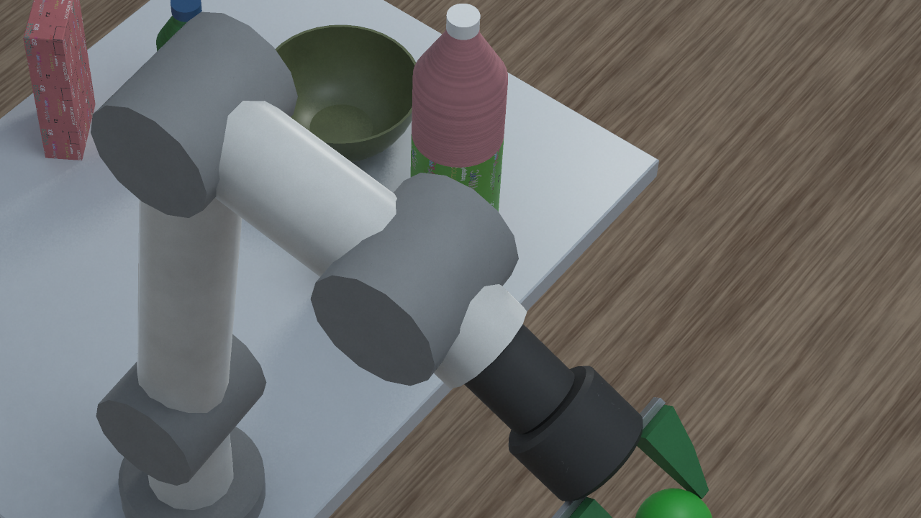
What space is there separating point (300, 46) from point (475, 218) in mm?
814

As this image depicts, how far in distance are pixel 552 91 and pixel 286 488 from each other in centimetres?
130.5

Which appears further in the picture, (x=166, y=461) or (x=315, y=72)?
(x=315, y=72)

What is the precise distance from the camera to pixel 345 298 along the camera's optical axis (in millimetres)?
1391

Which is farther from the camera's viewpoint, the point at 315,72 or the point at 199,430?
the point at 315,72

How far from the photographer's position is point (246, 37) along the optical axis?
1.450 metres

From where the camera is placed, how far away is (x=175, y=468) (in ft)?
5.758

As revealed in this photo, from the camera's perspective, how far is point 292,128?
143.6 cm

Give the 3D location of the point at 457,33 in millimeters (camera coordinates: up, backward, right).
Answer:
(201, -1858, -2)

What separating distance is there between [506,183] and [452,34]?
12.46 inches

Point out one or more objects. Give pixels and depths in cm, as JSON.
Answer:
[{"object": "box", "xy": [60, 76], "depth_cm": 205.1}]

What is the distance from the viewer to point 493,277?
1.421 m

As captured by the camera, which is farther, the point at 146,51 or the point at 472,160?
the point at 146,51

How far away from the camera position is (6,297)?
6.683ft

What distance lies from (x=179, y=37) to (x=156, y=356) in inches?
12.56

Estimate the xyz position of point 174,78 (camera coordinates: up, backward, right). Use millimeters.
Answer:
(123, -1421, -194)

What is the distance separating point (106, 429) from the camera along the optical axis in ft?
5.835

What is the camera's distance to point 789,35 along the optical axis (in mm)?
3187
